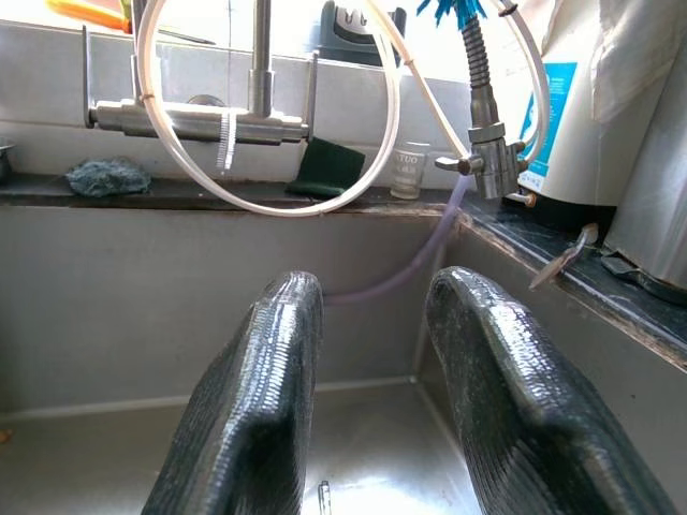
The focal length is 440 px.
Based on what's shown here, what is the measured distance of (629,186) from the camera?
336 millimetres

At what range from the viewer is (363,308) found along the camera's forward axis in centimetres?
48.0

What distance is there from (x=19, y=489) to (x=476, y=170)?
458 mm

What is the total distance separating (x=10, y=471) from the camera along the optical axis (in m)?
0.377

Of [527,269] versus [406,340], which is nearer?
[527,269]

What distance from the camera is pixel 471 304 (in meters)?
0.078

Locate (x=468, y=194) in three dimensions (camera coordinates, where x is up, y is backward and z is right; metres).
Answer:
(0.070, -0.460, 0.130)

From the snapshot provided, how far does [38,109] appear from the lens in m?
0.371

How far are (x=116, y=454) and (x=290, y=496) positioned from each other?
1.409 feet

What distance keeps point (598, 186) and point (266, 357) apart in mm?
405

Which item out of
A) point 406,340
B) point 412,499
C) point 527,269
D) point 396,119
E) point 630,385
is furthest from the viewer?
point 406,340

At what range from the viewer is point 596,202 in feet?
1.269

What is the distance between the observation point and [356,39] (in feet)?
1.481

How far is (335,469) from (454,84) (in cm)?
41.4

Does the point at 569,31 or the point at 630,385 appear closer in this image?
the point at 630,385

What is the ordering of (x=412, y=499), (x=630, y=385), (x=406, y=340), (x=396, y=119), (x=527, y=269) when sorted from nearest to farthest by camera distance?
(x=630, y=385) → (x=527, y=269) → (x=412, y=499) → (x=396, y=119) → (x=406, y=340)

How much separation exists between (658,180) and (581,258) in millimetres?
78

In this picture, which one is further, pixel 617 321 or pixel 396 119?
pixel 396 119

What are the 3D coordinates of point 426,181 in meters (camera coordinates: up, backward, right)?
(0.087, -0.480, 0.088)

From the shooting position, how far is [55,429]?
16.51 inches

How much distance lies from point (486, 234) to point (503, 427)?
0.357 m

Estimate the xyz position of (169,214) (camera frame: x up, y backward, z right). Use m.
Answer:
(0.041, -0.386, -0.162)

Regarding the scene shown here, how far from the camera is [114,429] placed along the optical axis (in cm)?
42.7
